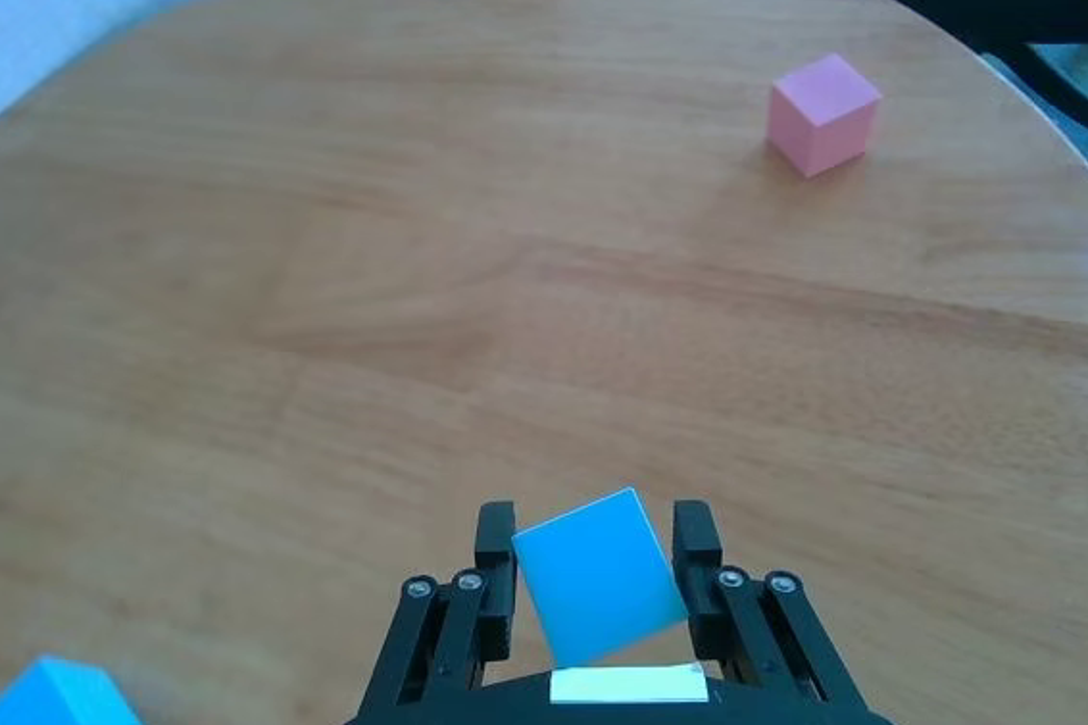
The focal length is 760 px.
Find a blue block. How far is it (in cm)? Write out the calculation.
Position in the image: (598, 572)
Endpoints: (570, 511), (625, 645)
Span in pixels = sqrt((625 - 570)^2 + (645 - 511)^2) = 145 px
True span ≈ 2.9 cm
Distance from the camera = focal length * true span / span in pixels = 760 * 2.9 / 145 = 15.2 cm
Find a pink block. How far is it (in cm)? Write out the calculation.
Position in the image: (823, 108)
Endpoints: (772, 140), (875, 88)
Span in pixels = sqrt((875 - 772)^2 + (140 - 88)^2) = 115 px
True span ≈ 4.4 cm
Distance from the camera = focal length * true span / span in pixels = 760 * 4.4 / 115 = 29.1 cm
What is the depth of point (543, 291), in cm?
30.3
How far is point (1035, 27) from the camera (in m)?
0.858
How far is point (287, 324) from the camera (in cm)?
31.6
